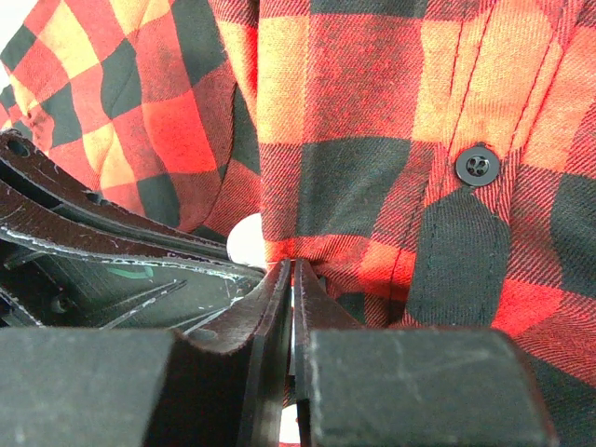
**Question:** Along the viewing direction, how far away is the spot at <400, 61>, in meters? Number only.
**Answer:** 0.120

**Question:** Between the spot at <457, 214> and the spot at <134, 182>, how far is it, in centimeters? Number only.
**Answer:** 18.5

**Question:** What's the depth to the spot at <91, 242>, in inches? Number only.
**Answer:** 5.2

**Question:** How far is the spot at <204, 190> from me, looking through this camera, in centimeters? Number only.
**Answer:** 18.5

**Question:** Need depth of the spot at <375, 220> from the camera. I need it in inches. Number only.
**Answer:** 4.7

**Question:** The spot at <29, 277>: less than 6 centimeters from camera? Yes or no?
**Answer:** no

